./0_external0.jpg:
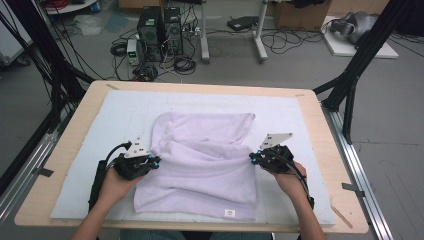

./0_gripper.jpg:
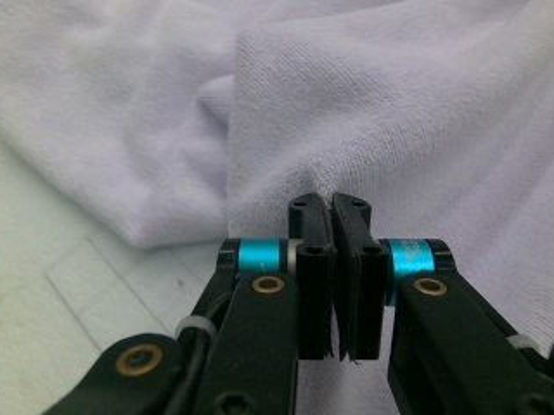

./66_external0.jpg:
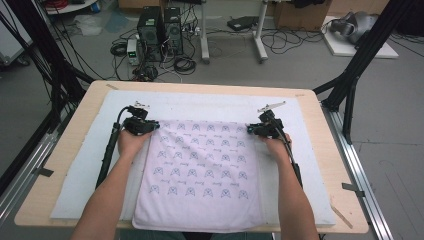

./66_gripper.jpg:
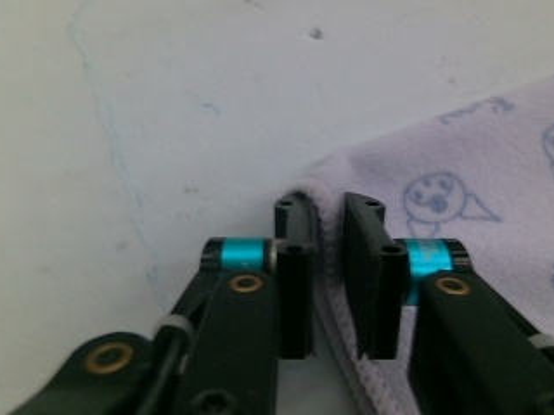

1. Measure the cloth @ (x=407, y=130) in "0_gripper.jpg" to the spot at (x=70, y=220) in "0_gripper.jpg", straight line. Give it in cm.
13.6
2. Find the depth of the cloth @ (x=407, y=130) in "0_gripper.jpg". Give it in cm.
11.1
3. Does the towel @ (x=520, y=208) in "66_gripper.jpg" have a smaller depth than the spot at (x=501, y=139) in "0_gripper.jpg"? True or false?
True
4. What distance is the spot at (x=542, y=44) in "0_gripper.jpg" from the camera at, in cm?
15.3
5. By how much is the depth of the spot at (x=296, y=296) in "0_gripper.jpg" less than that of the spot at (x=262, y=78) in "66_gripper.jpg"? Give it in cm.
7.5
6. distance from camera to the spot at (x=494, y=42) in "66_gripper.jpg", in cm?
15.9
